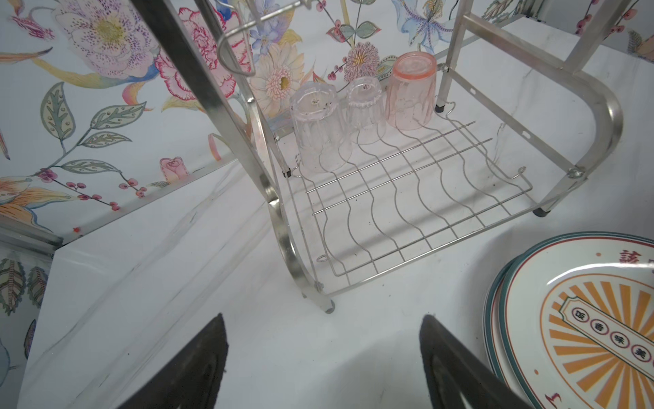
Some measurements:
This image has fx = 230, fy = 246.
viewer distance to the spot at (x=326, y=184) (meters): 0.393
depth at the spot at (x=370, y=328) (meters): 0.279
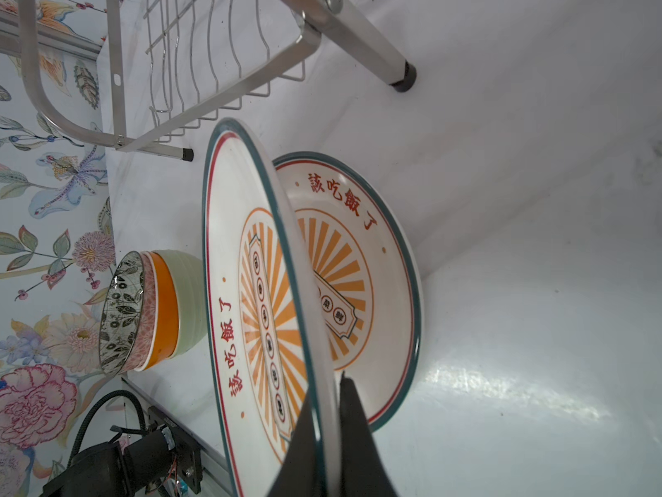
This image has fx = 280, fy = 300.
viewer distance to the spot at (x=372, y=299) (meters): 0.190
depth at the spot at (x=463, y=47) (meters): 0.153
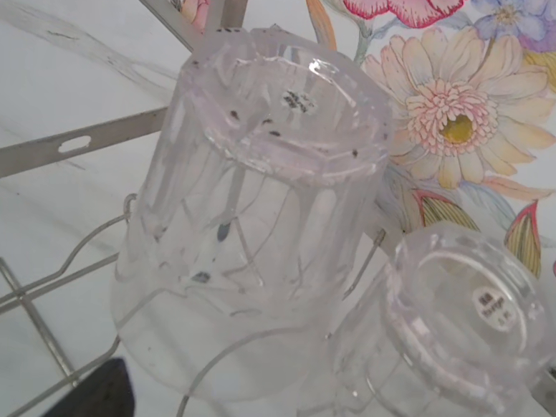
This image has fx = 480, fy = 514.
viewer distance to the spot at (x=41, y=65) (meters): 0.348
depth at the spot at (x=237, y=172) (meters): 0.135
